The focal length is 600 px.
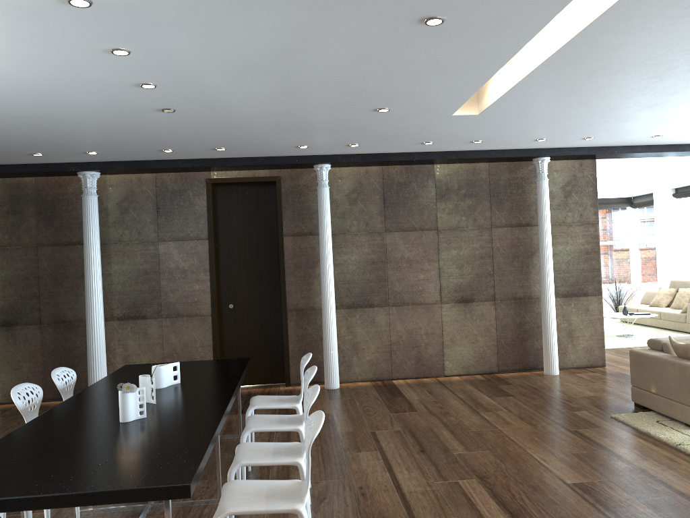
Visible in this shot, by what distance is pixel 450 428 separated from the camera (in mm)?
5669

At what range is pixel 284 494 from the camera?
3.10m

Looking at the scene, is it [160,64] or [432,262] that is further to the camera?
[432,262]

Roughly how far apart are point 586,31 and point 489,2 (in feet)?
2.89

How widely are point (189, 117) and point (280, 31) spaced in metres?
2.17

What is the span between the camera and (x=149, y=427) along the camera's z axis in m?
3.40

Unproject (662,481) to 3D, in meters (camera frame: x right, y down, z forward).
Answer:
(2.20, 1.54, 4.14)

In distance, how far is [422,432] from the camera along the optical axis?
5600 millimetres

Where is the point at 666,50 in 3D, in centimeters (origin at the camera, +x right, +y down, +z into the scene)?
(225, -146, 419)

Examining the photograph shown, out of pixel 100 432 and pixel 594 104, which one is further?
pixel 594 104

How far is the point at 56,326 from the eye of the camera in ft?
25.3

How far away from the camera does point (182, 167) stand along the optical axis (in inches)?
294

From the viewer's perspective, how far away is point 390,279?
8.08 meters

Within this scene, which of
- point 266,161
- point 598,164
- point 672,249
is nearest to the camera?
point 266,161

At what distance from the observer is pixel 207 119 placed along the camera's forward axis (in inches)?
217

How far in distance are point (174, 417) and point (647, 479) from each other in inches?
128

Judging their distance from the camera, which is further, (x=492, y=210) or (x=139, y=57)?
(x=492, y=210)

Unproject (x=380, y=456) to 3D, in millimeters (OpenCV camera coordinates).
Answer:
(294, 1636, 4959)

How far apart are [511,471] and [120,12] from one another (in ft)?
13.1

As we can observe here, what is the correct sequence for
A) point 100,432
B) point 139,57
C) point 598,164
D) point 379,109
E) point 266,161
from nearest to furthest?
point 100,432, point 139,57, point 379,109, point 266,161, point 598,164

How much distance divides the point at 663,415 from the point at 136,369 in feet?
16.4

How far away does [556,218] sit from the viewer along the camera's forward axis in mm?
8281

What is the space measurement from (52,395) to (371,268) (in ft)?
14.6
